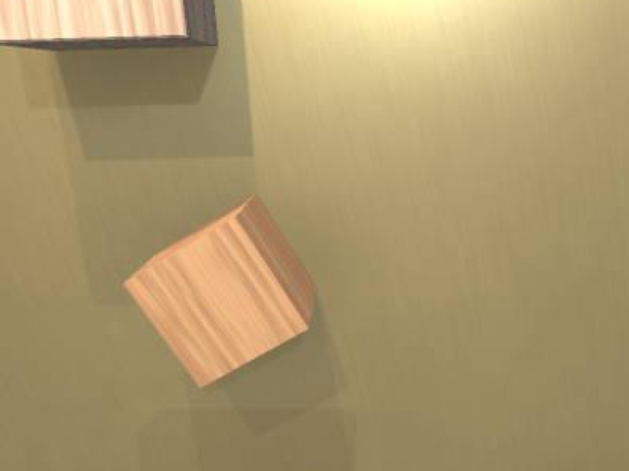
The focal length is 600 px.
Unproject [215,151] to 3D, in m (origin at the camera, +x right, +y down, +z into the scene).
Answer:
(-0.038, -0.032, 0.243)

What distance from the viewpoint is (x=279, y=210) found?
247mm

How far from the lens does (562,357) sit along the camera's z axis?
25.5cm

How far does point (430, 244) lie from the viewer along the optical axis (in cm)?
24.7

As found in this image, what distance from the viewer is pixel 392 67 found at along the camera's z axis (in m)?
0.231

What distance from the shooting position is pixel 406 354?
25.9 centimetres

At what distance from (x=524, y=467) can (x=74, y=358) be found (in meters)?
0.212

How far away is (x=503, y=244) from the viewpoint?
9.64 inches

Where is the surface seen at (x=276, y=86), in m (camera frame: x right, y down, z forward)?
(-0.014, -0.056, 0.236)

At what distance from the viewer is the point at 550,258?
0.245 metres

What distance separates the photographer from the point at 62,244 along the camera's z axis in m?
0.256

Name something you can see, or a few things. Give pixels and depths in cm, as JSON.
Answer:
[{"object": "block", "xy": [225, 291], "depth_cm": 20.8}]
